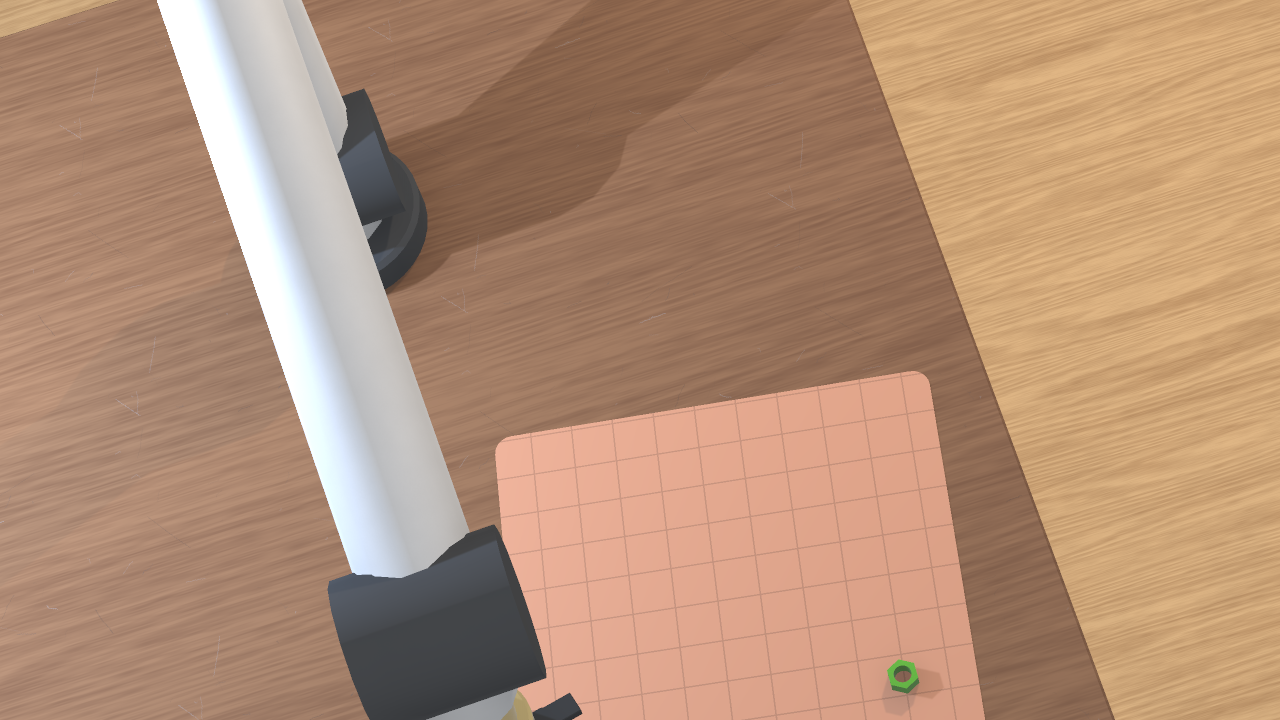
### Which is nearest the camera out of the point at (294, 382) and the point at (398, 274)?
The point at (294, 382).

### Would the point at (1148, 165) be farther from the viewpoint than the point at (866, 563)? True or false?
True.

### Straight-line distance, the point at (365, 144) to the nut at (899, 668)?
About 0.54 m.

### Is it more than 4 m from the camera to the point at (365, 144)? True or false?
False.

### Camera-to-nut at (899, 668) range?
About 2.08 m.

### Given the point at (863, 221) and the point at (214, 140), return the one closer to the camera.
The point at (214, 140).

